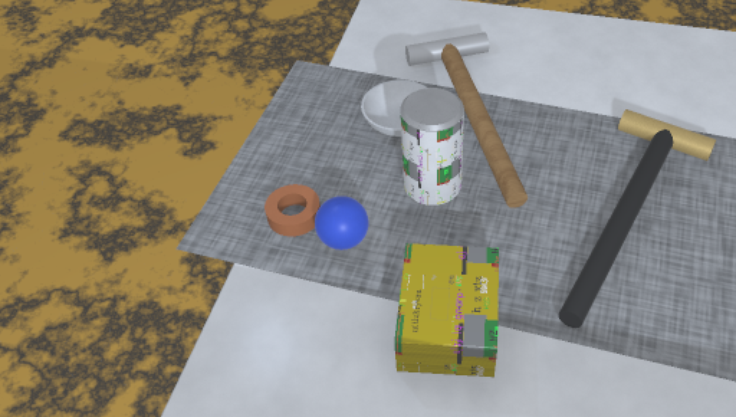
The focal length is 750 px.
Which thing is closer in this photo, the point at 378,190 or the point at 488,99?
the point at 378,190

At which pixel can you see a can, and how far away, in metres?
[431, 145], 0.767 metres

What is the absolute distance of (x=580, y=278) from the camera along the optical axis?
737mm

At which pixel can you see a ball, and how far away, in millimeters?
[341, 223], 769 millimeters

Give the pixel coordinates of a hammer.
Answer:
[473,105]

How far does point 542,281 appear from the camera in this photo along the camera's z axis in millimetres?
764

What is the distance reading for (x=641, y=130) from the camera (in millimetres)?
872

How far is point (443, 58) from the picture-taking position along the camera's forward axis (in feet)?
3.24

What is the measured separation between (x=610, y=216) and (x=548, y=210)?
68 millimetres

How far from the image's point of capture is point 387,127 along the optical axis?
0.93 metres

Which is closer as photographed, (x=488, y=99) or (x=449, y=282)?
(x=449, y=282)

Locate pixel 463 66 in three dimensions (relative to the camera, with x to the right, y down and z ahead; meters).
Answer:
(0.124, -0.183, 0.962)

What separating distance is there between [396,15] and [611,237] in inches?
19.55

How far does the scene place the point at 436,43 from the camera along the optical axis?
0.99 metres

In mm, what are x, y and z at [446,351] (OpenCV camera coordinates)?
(71, 128, 671)

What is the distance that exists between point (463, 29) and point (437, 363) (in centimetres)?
54.4

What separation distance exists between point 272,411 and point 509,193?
338mm

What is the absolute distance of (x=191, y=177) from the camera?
1910 millimetres

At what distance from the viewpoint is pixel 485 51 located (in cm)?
100.5

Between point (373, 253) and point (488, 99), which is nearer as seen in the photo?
point (373, 253)
